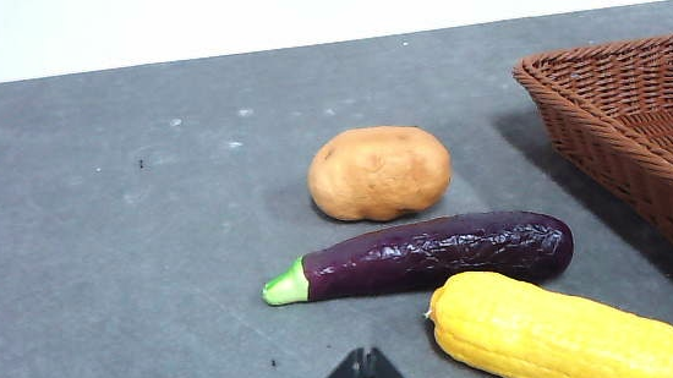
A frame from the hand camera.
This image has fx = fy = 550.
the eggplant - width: 1.5 inches
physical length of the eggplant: 6.1 inches
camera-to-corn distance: 8.9 inches
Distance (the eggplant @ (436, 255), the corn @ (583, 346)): 3.6 inches
